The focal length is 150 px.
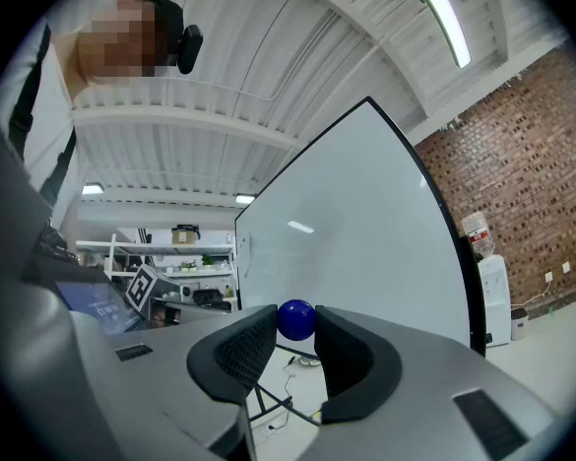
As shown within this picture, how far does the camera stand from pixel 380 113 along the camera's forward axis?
0.42 metres

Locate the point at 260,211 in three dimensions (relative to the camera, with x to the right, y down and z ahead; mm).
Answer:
(-190, -131, 1011)

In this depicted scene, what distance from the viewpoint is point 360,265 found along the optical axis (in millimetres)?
458

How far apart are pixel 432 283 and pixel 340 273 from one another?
0.30 m

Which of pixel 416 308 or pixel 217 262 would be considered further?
pixel 217 262

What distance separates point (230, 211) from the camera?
3476 mm

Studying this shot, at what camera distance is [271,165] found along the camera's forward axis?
2548mm

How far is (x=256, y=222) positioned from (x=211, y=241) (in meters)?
2.64

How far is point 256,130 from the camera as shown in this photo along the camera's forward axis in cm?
174.0

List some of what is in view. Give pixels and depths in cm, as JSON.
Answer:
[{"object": "blue magnet", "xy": [296, 320], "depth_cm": 9.5}]

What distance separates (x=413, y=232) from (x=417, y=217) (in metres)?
0.05

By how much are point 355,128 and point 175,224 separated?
3686 mm

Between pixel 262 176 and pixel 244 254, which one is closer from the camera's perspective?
pixel 244 254

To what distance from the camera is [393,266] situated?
1.240ft

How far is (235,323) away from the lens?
74mm

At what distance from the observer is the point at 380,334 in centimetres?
5.4

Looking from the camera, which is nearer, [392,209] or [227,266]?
[392,209]

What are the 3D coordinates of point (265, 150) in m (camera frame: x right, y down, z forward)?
(-0.372, -1.273, 2.194)
